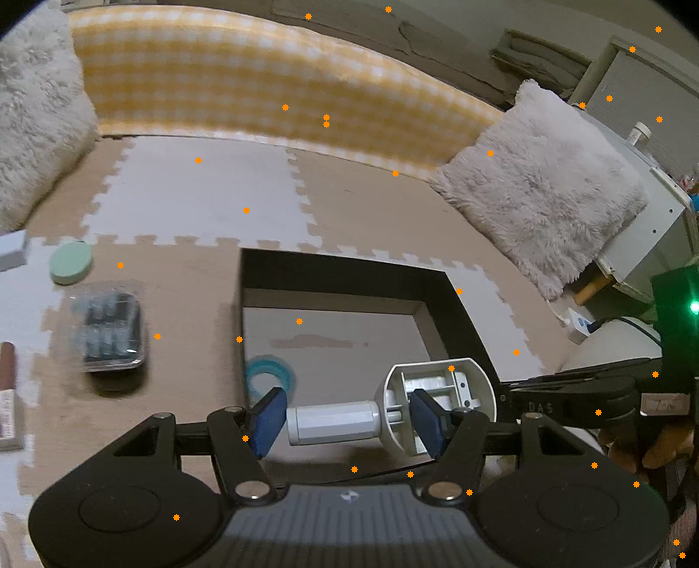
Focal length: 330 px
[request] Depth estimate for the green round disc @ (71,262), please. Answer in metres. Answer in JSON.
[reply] {"answer_m": 0.223}
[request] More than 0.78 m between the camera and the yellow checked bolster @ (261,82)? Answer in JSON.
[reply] {"answer": false}
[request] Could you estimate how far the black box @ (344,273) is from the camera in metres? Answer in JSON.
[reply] {"answer_m": 0.283}
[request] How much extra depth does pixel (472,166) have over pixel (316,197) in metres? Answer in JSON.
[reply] {"answer_m": 0.122}
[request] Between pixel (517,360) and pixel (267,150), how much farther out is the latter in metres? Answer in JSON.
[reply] {"answer_m": 0.114}
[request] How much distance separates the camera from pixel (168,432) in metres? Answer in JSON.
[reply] {"answer_m": 0.081}
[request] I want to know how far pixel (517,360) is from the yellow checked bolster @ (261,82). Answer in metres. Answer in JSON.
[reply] {"answer_m": 0.566}
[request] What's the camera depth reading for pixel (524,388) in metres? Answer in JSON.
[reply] {"answer_m": 0.200}
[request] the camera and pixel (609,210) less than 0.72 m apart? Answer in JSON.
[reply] {"answer": true}
